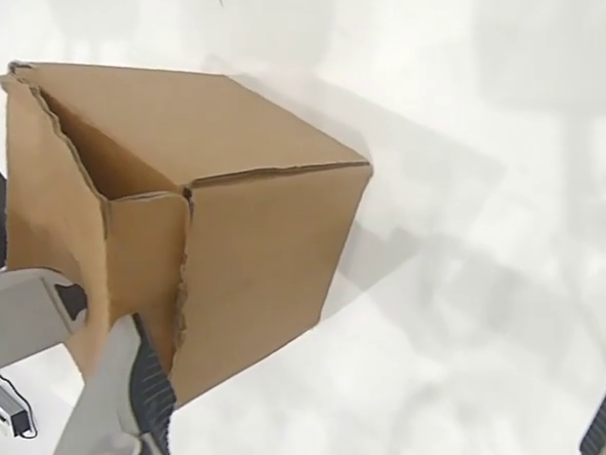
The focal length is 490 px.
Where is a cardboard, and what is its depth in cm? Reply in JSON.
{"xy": [195, 206], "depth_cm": 11.6}
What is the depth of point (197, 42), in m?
0.200
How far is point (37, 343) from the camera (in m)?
0.124
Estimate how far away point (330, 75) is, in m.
0.174
